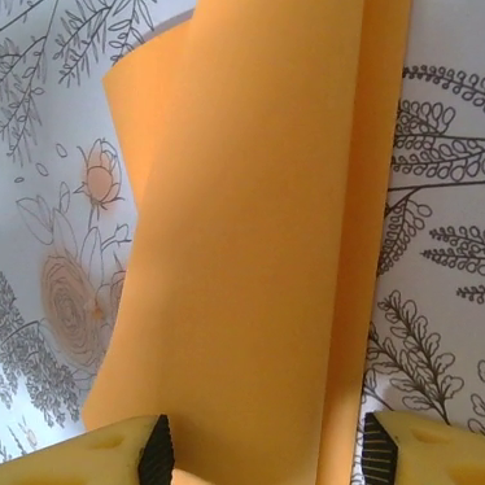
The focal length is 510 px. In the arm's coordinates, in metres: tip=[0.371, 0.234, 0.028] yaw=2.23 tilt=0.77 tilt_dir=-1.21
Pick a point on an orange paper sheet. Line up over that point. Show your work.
Orange paper sheet: pixel (256, 110)
Spot straight below the gripper: (268, 436)
Error right in the picture ≈ -0.002 m
Error up in the picture ≈ 0.058 m
Picture right, in the arm's axes = (cos(yaw), sin(yaw)) = (cos(2.23), sin(2.23)) = (-0.612, 0.790)
Picture up, in the arm's axes = (-sin(yaw), cos(yaw)) = (-0.790, -0.612)
Move = error right × picture right + error up × picture up = -0.002 × (-0.612, 0.790) + 0.058 × (-0.790, -0.612) = (-0.045, -0.037) m
Goal = tip + move = (0.371, 0.234) + (-0.045, -0.037) = (0.326, 0.197) m
Distance to move = √((-0.045)² + (-0.037)²) = 0.058 m
Already lined up (within 0.02 m)? 0.058 ≥ 0.02, so no
